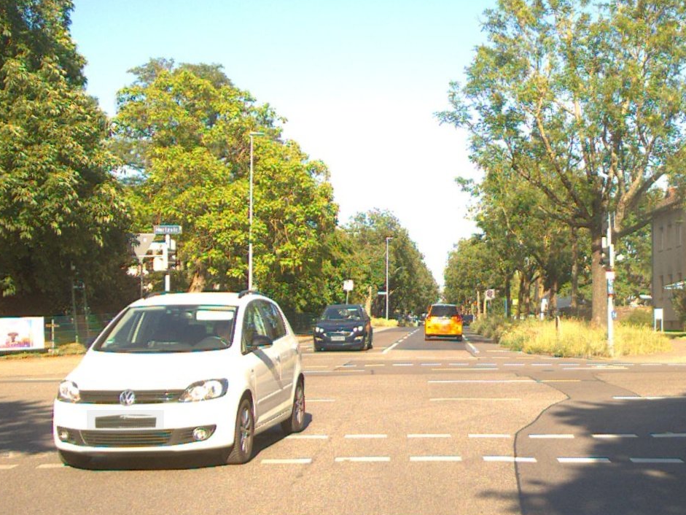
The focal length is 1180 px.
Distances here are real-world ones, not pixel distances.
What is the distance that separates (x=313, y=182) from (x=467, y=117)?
15.7 meters

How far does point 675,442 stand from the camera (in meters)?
12.2

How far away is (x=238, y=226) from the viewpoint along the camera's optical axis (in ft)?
178

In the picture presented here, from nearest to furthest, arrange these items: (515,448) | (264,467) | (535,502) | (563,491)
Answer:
(535,502)
(563,491)
(264,467)
(515,448)

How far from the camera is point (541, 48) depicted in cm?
3919

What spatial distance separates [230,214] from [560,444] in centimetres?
4037

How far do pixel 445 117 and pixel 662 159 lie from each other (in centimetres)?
739

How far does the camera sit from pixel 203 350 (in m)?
11.6

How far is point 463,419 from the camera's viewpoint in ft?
48.6

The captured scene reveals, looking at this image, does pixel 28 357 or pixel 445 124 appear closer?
pixel 28 357

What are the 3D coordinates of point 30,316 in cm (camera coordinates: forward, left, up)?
(3961, 1007, -183)

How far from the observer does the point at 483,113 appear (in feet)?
127

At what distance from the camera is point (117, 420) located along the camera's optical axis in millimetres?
11058

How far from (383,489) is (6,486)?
3.28m

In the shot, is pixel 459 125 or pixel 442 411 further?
pixel 459 125

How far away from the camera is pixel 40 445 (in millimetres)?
13288

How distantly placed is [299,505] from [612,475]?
9.74ft

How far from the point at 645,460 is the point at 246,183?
43.9 metres

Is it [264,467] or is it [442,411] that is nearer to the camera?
[264,467]

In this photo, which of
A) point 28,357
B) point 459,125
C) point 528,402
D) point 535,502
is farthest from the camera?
point 459,125

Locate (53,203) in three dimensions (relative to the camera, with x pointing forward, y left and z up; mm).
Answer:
(30414, 7141, 1267)

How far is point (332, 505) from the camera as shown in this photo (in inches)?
342

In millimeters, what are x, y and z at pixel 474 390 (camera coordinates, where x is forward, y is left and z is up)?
(19972, -2248, -2165)
